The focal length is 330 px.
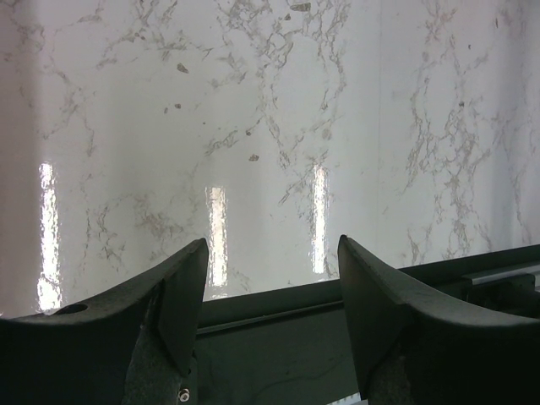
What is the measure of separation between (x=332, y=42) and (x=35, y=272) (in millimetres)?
359

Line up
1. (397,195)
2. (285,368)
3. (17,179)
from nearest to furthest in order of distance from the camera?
(17,179) → (285,368) → (397,195)

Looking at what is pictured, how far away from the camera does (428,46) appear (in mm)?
432

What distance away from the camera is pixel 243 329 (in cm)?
34.1

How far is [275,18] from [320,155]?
14.7 cm

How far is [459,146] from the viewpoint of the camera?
475mm

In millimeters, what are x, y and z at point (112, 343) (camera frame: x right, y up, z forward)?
(-30, -27, 63)

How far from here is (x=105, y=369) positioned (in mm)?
61

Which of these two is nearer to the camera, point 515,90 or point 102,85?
point 102,85

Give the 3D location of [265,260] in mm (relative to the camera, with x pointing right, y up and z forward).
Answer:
(-4, -61, 347)

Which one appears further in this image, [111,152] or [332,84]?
[332,84]

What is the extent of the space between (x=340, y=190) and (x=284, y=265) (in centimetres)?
10.9

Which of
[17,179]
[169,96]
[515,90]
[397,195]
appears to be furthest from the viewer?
[515,90]

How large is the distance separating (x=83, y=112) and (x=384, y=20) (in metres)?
0.35

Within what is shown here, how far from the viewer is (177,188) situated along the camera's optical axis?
0.30 meters

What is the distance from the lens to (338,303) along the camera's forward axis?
1.306 feet

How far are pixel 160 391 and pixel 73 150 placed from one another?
23.5cm

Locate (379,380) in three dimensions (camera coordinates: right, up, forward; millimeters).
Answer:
(30, -49, 90)

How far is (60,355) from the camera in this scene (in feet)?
0.17

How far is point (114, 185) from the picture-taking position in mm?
278

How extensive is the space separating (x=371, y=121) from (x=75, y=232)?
1.088ft

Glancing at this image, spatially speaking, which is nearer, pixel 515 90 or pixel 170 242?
pixel 170 242

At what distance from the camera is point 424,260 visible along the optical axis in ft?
1.51
